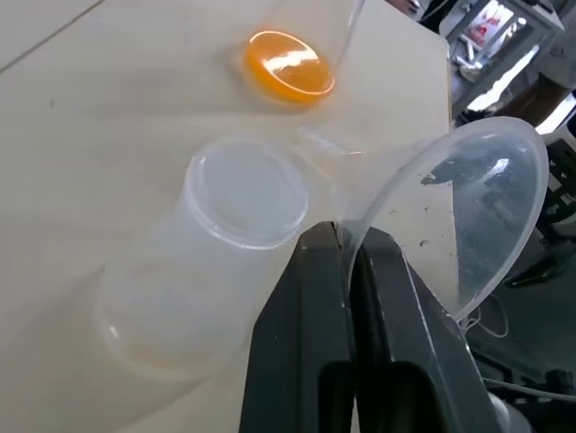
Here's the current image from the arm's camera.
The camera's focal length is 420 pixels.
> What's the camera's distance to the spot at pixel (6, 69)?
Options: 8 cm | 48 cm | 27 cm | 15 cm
27 cm
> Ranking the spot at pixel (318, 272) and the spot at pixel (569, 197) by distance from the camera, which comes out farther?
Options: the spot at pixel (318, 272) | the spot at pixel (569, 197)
the spot at pixel (569, 197)
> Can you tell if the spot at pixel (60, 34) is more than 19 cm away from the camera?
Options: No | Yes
Yes
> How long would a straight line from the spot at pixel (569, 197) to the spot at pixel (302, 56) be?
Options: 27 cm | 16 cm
27 cm
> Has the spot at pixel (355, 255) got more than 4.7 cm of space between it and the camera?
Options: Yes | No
Yes
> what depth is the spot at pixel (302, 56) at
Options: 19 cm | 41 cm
41 cm
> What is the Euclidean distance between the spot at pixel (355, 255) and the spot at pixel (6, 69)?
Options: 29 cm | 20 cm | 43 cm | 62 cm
29 cm
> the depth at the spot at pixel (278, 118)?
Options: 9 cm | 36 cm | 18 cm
36 cm
